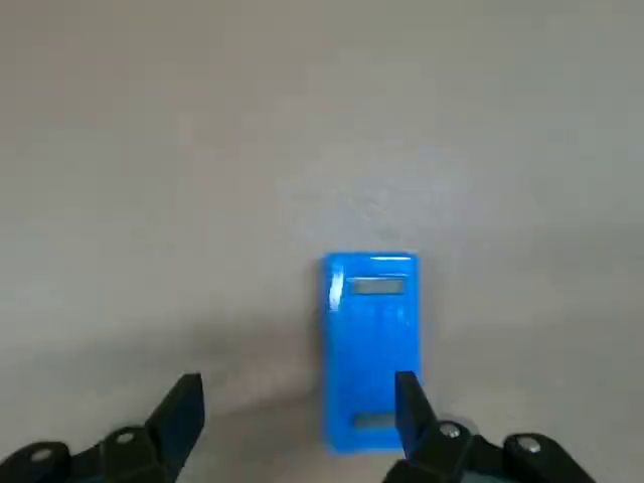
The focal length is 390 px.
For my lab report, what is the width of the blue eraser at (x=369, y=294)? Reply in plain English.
Close to 5.4 centimetres.
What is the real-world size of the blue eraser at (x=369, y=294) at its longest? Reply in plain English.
Roughly 11.1 centimetres at its longest.
